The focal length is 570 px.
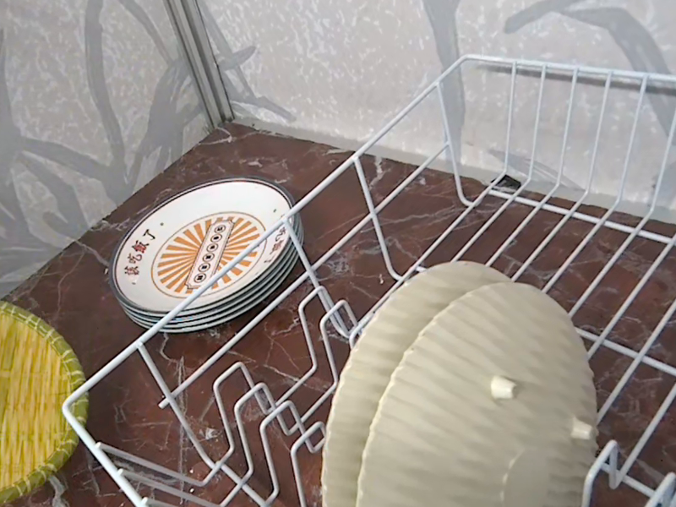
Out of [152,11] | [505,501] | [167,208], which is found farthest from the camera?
[152,11]

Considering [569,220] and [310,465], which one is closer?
[310,465]

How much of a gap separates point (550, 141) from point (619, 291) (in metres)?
0.175

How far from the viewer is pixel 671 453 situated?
1.211 ft

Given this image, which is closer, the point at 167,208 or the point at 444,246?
the point at 444,246

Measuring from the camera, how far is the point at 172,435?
1.467 ft

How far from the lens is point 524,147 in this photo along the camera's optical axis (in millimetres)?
610

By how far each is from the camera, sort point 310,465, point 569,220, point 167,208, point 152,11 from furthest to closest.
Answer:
point 152,11 → point 167,208 → point 569,220 → point 310,465

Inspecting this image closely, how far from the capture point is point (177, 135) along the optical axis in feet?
2.828

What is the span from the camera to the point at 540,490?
278 millimetres

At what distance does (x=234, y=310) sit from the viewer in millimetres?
510

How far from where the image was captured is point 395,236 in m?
0.576

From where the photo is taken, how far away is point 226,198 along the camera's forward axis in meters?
0.633

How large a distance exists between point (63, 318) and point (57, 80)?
30.3 centimetres

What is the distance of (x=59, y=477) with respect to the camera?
43.7 centimetres

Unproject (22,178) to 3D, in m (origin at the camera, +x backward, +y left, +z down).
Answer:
(-0.703, 0.411, -0.088)

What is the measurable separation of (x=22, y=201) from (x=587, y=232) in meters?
0.655

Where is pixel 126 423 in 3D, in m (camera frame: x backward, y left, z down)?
(-0.467, 0.186, 0.139)

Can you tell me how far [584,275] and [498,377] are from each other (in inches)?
10.29

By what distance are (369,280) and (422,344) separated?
28.7 centimetres

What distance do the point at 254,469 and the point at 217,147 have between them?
0.492m

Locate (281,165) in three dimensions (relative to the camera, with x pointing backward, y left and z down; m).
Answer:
(-0.721, 0.075, -0.099)

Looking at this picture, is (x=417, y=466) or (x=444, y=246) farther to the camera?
(x=444, y=246)
